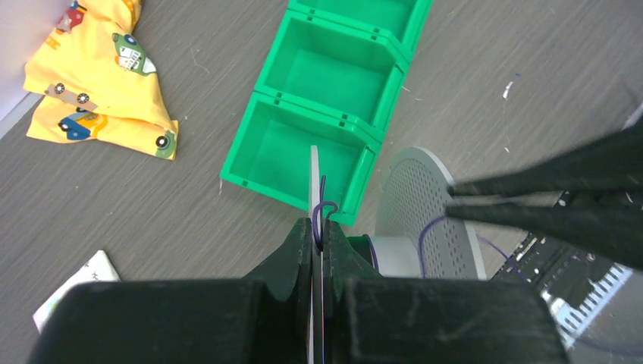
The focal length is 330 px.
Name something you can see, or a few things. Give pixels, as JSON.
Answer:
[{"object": "thin dark-purple cable", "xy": [317, 236]}]

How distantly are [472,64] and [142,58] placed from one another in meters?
0.501

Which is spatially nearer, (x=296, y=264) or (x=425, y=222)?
(x=296, y=264)

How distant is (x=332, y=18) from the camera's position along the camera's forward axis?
426 mm

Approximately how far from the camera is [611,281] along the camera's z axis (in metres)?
0.435

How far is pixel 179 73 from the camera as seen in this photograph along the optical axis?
518mm

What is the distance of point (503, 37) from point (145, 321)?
0.591m

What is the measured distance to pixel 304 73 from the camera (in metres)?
0.500

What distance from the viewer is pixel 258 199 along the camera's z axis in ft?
1.594

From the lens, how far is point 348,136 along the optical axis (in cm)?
43.5

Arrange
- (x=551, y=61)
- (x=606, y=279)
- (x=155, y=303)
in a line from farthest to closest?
(x=551, y=61), (x=606, y=279), (x=155, y=303)

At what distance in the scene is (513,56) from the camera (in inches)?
19.05

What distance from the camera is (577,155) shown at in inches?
3.86

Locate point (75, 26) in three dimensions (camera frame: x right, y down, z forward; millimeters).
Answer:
(-380, -244, 502)

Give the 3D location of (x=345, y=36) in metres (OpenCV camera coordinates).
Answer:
(0.032, -0.195, 0.431)

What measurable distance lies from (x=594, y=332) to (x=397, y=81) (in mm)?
426

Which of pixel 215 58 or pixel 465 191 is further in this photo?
pixel 215 58

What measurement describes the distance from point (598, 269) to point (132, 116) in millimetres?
685
